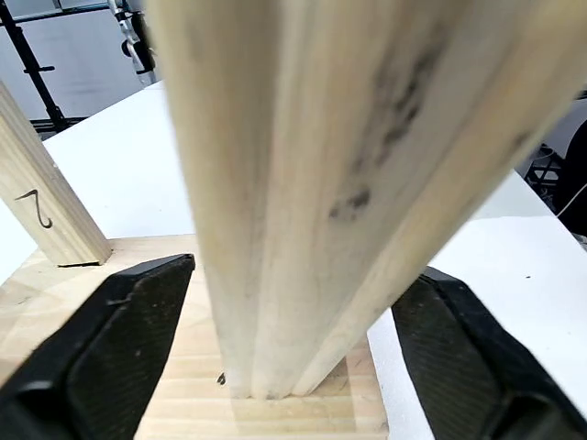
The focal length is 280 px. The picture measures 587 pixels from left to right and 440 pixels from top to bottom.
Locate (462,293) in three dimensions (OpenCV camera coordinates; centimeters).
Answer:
(4.0, 1.3, 6.7)

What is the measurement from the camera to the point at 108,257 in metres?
0.22

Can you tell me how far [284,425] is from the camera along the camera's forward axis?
119 millimetres

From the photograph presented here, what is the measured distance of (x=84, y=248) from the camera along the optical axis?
206mm

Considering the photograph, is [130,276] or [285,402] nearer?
[130,276]

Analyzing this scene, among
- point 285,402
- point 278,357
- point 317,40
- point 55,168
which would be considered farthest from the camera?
point 55,168

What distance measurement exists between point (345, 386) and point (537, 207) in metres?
0.27

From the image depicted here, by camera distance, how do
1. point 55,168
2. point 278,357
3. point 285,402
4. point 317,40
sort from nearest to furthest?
point 317,40
point 278,357
point 285,402
point 55,168

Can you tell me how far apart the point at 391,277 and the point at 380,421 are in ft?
0.29

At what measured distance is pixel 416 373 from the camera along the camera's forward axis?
7.1 centimetres

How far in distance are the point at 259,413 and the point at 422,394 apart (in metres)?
0.08

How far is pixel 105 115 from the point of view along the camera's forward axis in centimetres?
55.9

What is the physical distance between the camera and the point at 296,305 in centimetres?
6.8

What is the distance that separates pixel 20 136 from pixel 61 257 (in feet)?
0.29

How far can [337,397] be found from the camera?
0.411 ft

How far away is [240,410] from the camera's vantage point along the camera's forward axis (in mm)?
126

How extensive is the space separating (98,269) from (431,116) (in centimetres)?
24.0

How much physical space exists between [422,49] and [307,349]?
0.255 ft

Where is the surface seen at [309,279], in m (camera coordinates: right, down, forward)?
(0.004, 0.009, 0.063)

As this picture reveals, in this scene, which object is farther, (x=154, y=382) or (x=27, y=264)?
(x=27, y=264)

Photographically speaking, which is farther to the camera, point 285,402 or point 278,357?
point 285,402

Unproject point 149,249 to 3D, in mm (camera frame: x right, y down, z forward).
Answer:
(-109, 7, 213)

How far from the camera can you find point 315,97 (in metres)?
0.06
